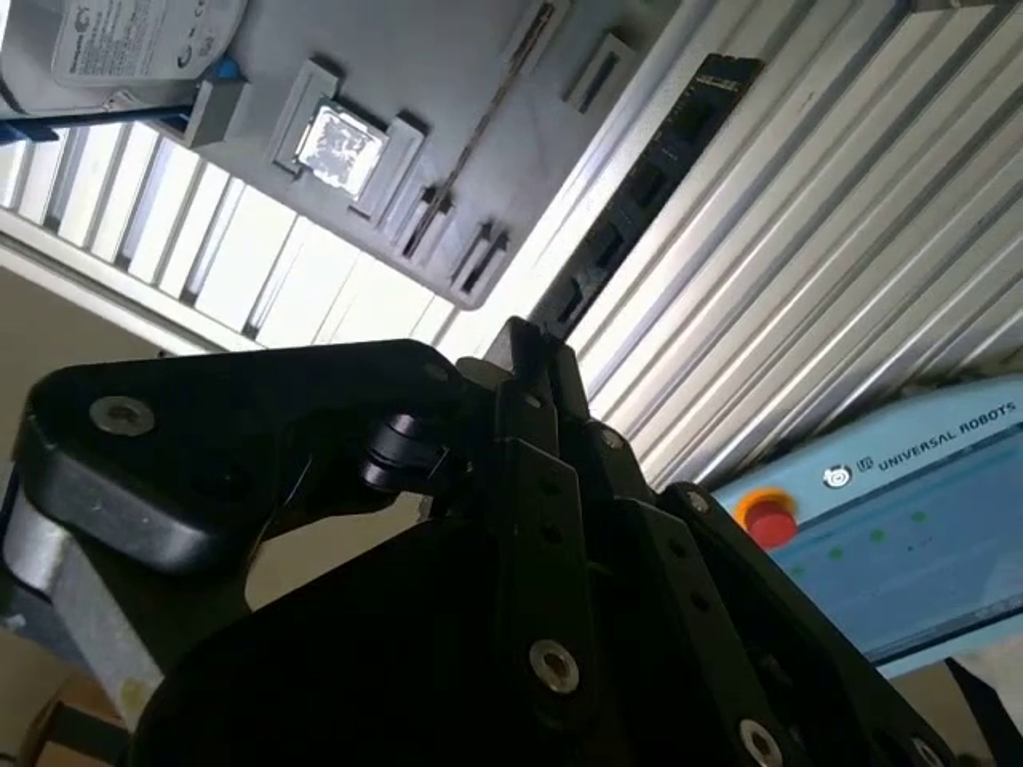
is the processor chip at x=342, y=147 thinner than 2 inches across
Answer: yes
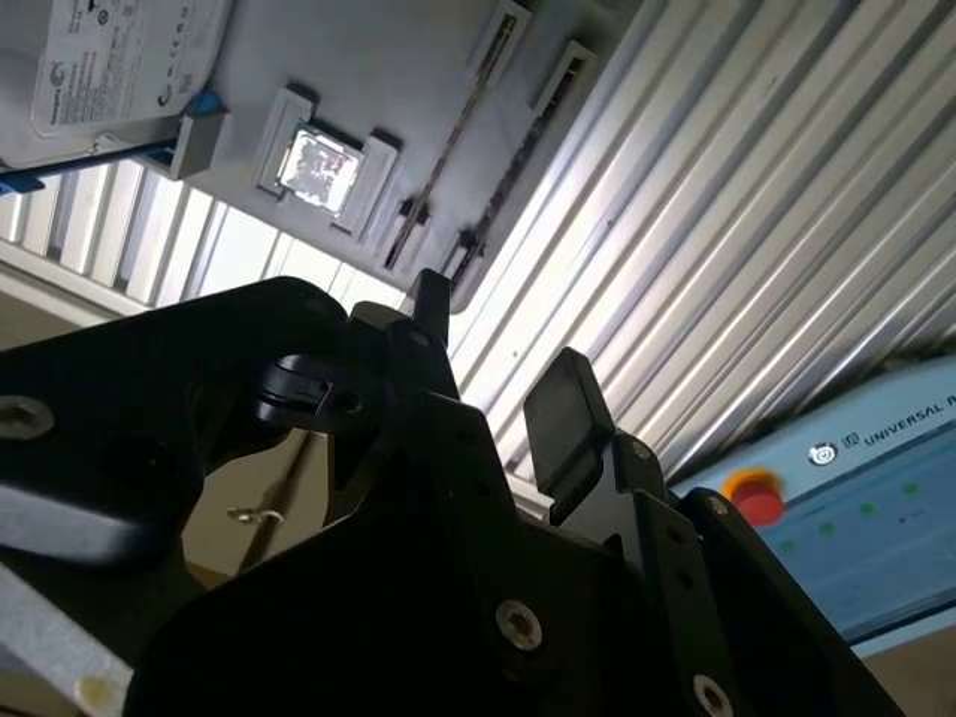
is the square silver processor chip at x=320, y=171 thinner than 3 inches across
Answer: yes
